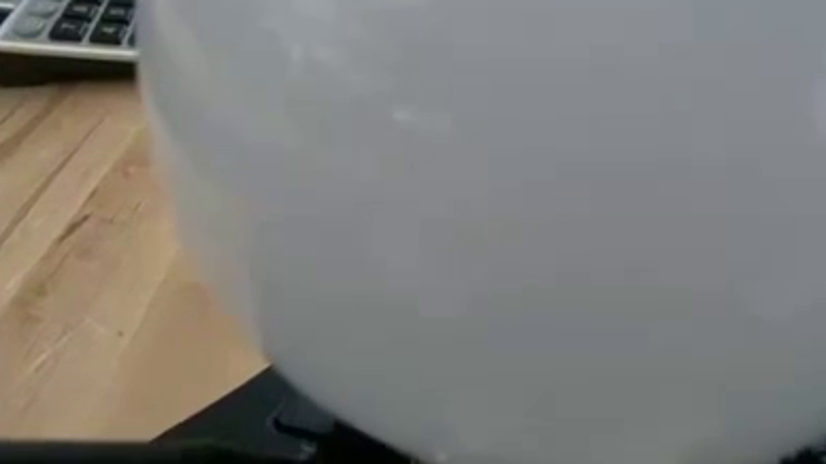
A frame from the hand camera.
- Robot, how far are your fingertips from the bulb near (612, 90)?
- roughly 6.9 centimetres
